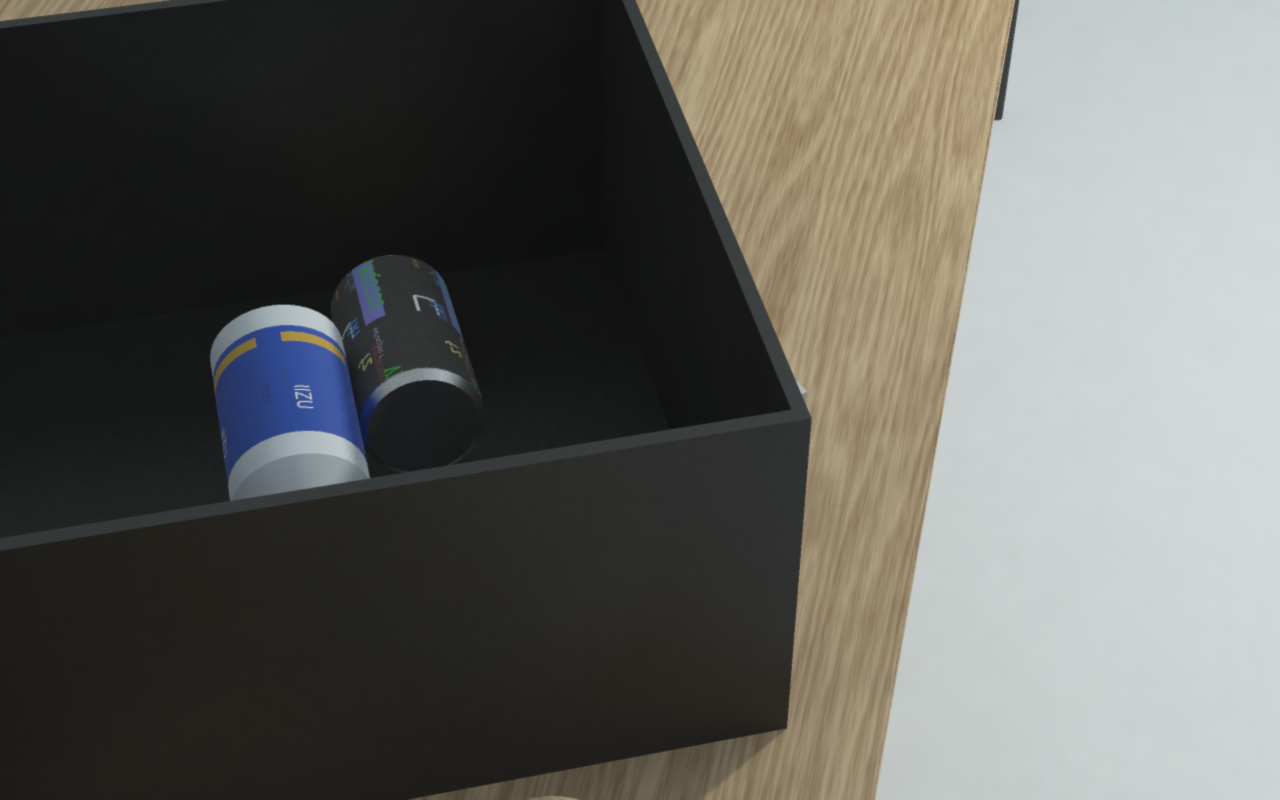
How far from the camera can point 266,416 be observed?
3.440 ft

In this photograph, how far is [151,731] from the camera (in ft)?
3.222

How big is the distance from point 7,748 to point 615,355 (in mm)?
463

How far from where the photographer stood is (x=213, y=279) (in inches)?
51.65

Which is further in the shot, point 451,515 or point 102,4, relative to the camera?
point 102,4

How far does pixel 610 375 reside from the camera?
1.282 metres

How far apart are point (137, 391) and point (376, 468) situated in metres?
0.161

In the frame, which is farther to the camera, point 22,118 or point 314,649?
point 22,118

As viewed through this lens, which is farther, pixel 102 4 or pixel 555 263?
pixel 102 4

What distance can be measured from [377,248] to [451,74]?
133mm

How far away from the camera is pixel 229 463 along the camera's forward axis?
1054 millimetres

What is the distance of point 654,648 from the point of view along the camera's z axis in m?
1.025

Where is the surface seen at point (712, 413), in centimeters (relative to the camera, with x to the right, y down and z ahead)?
(3.8, 0.7, 111.9)

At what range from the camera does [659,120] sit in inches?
44.69

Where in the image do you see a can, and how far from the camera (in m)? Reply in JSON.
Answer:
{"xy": [407, 364], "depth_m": 1.089}

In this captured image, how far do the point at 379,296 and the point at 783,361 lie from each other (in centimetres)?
27.1

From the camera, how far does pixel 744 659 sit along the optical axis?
1047 millimetres

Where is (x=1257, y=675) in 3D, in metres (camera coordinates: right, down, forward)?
(0.610, 0.272, 2.116)
